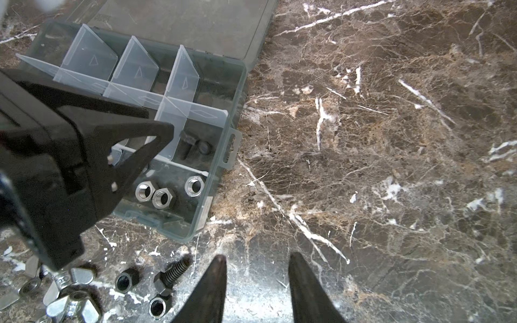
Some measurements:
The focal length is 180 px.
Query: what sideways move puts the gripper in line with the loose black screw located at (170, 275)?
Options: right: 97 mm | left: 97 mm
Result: left: 97 mm
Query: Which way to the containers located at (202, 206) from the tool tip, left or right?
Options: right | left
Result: left
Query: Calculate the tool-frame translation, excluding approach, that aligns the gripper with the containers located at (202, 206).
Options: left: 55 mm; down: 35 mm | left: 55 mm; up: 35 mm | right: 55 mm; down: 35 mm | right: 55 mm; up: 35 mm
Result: left: 55 mm; down: 35 mm
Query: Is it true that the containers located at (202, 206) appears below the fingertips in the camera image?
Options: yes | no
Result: no
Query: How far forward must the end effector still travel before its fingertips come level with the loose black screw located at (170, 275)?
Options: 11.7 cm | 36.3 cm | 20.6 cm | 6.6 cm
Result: 6.6 cm
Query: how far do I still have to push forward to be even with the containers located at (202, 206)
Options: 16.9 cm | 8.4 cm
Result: 8.4 cm
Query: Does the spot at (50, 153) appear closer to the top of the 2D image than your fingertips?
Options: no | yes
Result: yes
